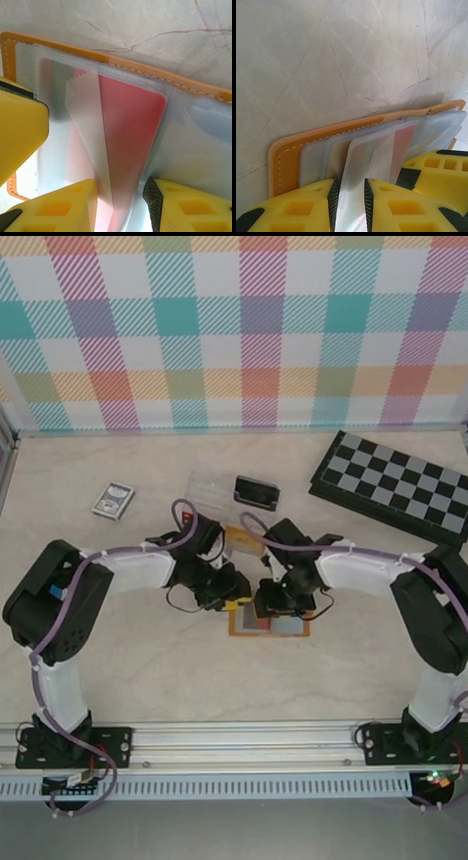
Q: Please say distance from gripper finger tip until the red card @ x=129, y=116. Give it in centimeters. No need to be exact.
A: 4 cm
